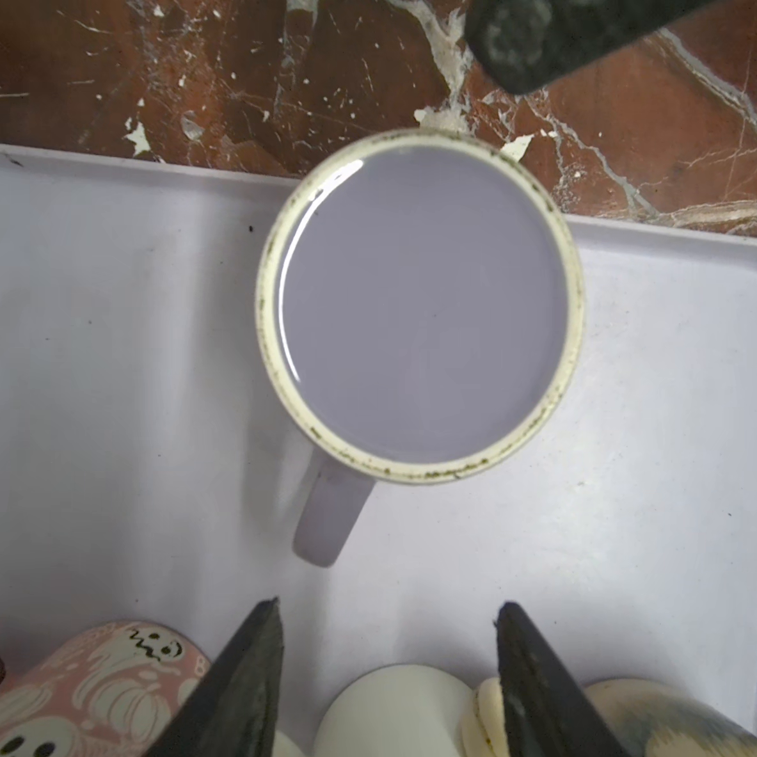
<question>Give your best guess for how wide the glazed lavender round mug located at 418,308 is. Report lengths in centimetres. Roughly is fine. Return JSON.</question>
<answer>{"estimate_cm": 7}</answer>
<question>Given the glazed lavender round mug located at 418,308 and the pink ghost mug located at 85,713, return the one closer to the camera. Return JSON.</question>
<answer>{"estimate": "glazed lavender round mug"}</answer>
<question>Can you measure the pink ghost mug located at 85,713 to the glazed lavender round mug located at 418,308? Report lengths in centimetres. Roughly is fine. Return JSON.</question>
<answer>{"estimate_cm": 15}</answer>
